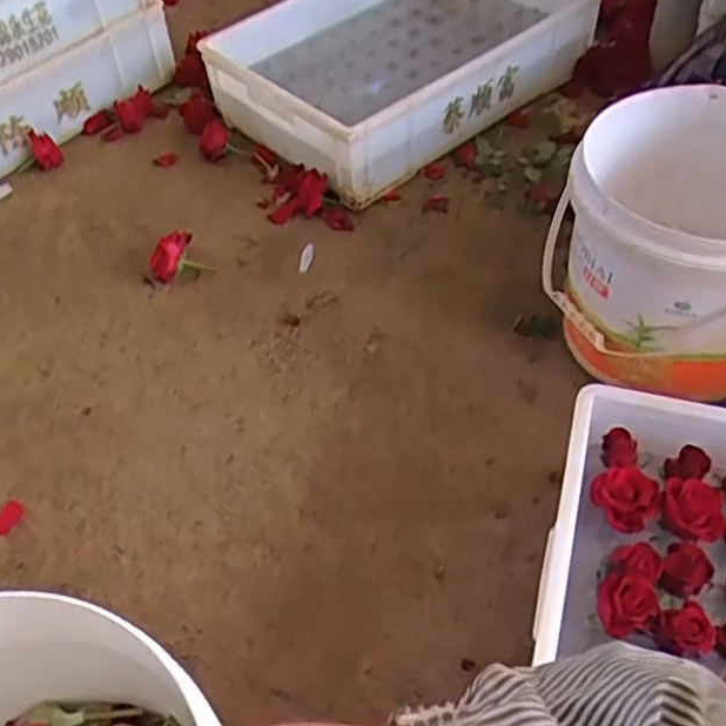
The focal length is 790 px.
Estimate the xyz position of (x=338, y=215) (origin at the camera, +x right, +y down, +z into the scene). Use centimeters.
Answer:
(-3.9, -24.0, 127.5)

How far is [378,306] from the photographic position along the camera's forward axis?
114.9 centimetres

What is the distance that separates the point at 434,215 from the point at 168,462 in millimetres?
572

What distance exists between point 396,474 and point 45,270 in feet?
2.229

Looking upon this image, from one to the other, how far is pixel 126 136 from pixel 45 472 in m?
0.747

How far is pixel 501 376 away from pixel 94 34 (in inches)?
37.64

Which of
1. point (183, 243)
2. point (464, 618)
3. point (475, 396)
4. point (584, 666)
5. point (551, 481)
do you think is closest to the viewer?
point (584, 666)

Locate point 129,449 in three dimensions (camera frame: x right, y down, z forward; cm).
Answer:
(-30.4, 11.3, 101.7)

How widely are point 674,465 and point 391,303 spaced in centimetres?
46.4

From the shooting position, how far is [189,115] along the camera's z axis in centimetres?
144.5

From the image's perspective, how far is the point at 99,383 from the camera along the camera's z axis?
109.4 cm

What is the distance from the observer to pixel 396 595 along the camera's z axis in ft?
2.845

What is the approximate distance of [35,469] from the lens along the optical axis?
993 mm

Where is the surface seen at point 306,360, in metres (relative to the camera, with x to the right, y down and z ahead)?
(-0.080, -0.004, 1.099)

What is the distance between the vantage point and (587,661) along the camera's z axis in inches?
11.78

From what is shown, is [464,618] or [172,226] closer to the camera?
[464,618]

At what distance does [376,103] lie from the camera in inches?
51.27

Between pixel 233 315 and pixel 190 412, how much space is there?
206mm

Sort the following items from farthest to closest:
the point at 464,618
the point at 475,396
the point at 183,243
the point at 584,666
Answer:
the point at 183,243 > the point at 475,396 > the point at 464,618 > the point at 584,666

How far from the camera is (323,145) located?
1.212 metres

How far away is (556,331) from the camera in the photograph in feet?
3.562

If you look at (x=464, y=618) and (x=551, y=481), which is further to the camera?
(x=551, y=481)

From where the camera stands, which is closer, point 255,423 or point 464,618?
point 464,618
